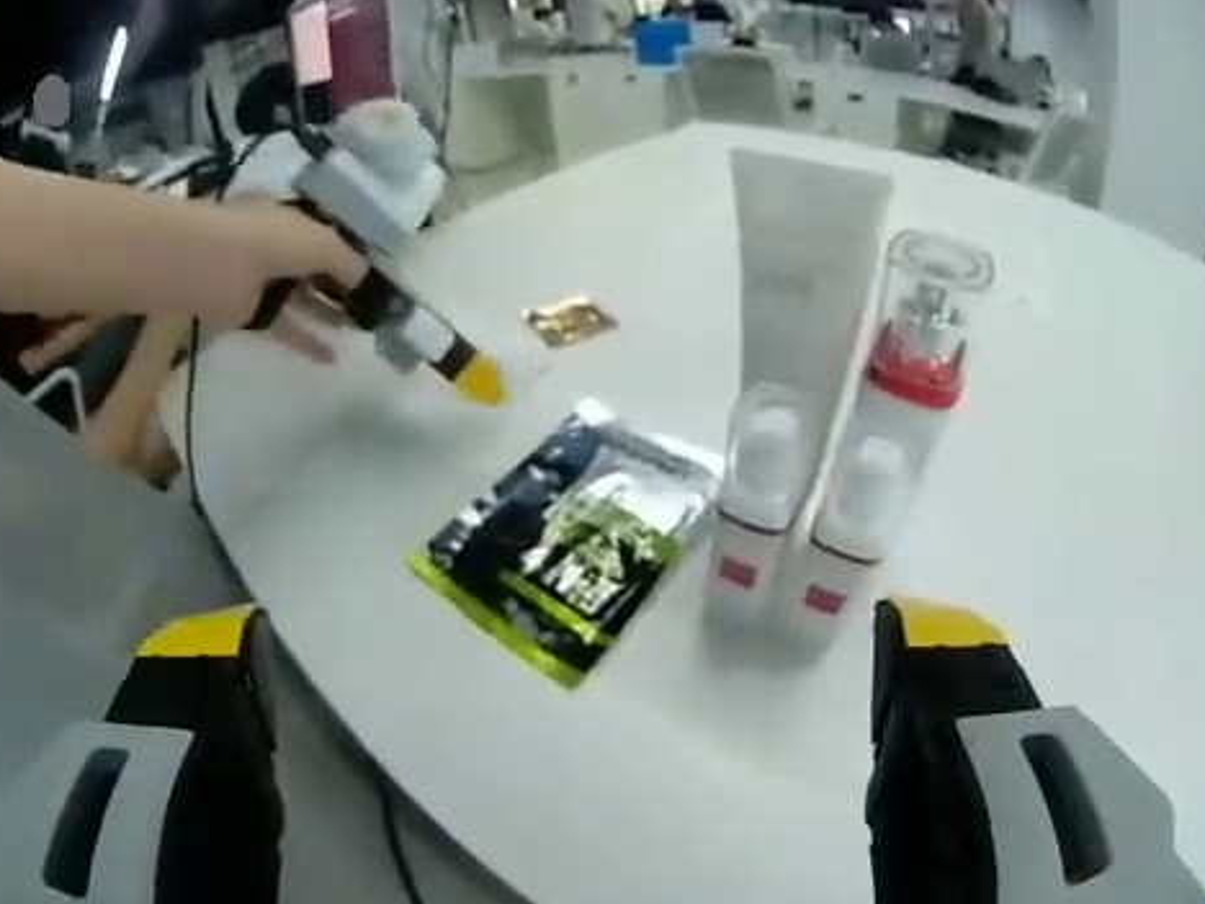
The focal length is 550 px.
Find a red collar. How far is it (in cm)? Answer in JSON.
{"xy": [907, 369], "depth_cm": 16.2}
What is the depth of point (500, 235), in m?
0.66
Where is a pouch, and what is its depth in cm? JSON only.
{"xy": [560, 539], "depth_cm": 28.0}
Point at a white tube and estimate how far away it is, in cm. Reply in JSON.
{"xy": [799, 307], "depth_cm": 19.2}
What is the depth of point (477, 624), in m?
0.24
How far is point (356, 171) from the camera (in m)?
0.26
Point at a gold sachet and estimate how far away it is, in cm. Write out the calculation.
Location: (567, 320)
Edge pixels: (534, 331), (606, 311)
Size in pixels = sqrt((606 - 534)**2 + (331 - 311)**2) = 75 px
Physical size ~ 6.5 cm
Depth = focal length * physical size / size in pixels = 550 * 6.5 / 75 = 47.7 cm
